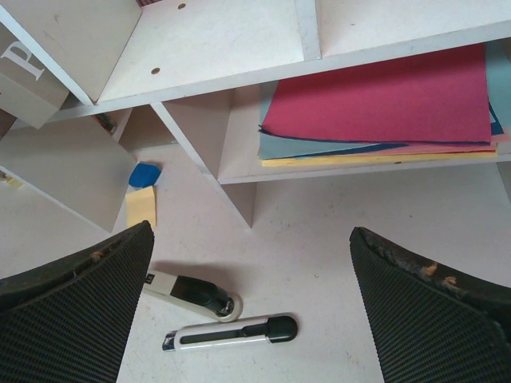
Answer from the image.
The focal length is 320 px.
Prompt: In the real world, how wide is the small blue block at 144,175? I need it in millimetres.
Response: Just about 45 millimetres.

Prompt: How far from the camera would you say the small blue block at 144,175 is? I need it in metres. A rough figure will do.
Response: 0.54 metres from the camera.

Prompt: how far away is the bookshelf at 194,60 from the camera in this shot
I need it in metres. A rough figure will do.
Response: I'd estimate 0.25 metres.

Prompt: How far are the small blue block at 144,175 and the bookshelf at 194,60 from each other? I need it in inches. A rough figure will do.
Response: About 13 inches.

